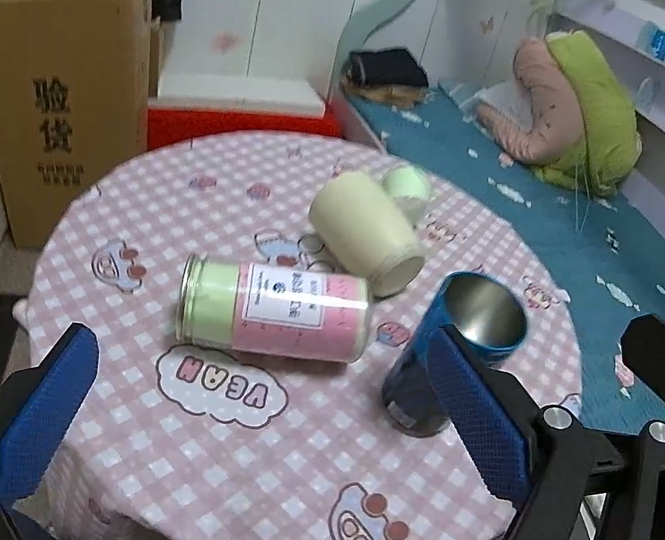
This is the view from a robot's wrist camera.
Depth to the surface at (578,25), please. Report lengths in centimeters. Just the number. 162.4
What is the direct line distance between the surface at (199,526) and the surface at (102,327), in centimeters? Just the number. 17.2
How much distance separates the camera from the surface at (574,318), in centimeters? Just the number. 89.4
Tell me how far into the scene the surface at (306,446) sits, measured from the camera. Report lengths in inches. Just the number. 10.9
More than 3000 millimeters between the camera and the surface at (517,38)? No.
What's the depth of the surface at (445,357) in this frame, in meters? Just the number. 0.110
